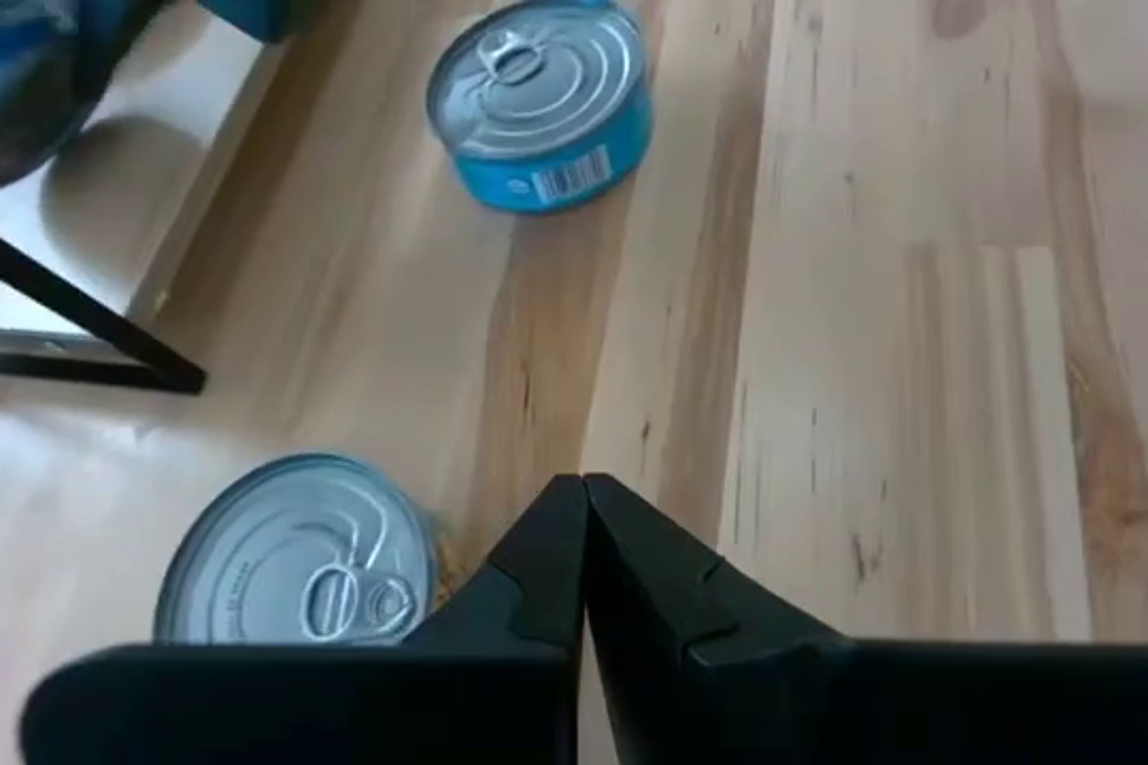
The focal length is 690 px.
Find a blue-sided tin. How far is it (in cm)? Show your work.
Location: (543, 105)
Edges: (429, 120), (649, 91)
Apparent span = √((649 − 429)² + (120 − 91)²) = 222 px
Actual span ≈ 8.2 cm
Depth = focal length × actual span / apparent span = 690 × 8.2 / 222 = 25.5 cm
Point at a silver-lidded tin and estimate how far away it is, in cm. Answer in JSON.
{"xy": [300, 579], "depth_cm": 19.3}
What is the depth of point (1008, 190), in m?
0.217
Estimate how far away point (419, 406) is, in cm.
24.3
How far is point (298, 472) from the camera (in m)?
0.208
